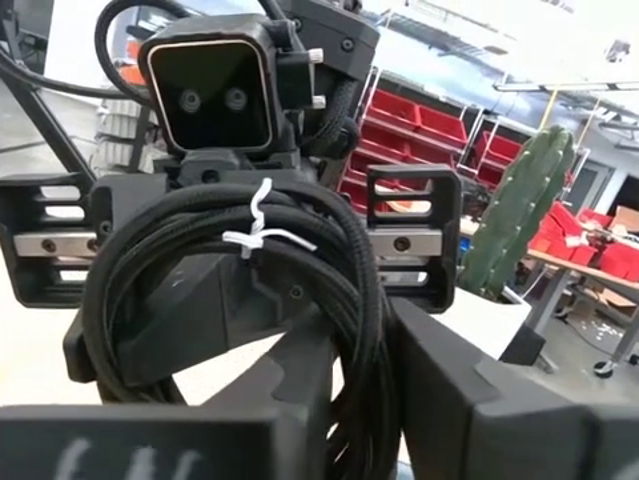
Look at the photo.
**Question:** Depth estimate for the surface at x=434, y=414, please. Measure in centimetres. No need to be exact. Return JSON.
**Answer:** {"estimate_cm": 7}

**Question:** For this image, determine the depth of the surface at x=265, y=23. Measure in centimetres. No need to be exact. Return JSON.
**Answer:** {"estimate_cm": 16}

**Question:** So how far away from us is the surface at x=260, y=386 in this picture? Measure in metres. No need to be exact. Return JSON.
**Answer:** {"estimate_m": 0.06}

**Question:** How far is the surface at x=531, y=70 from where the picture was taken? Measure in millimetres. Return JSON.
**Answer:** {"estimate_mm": 4515}

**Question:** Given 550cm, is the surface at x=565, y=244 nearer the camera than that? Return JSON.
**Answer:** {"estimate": true}

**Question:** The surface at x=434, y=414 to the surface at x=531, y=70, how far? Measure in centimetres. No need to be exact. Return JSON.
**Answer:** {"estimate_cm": 528}

